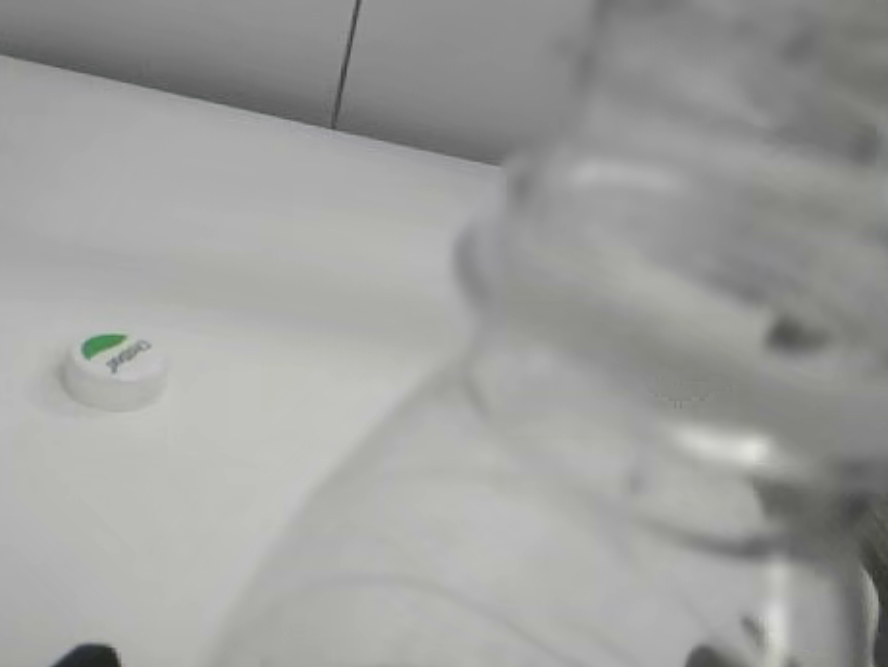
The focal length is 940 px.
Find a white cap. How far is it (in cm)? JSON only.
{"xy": [110, 371], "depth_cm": 31.6}
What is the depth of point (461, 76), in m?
0.65
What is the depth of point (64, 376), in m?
0.32
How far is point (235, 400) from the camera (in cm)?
33.2
